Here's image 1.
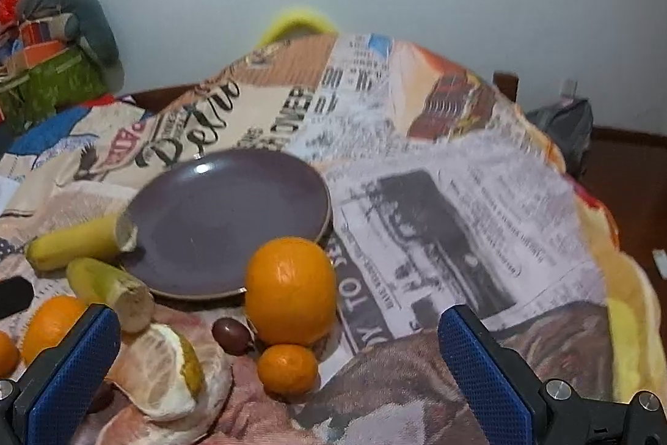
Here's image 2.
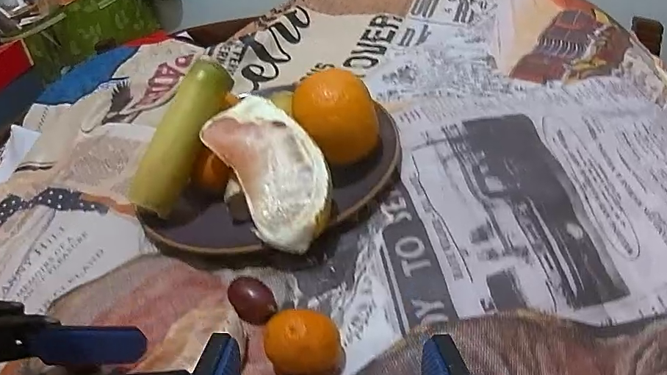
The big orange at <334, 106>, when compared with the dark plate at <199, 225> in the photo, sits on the right.
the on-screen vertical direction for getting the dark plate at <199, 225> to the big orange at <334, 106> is up
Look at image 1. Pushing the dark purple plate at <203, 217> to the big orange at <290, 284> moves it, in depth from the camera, closer
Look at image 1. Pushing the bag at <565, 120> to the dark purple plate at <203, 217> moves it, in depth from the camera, closer
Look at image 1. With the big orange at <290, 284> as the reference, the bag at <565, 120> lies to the right in the picture.
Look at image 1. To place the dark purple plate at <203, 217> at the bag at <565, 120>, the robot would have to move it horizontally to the right in the image.
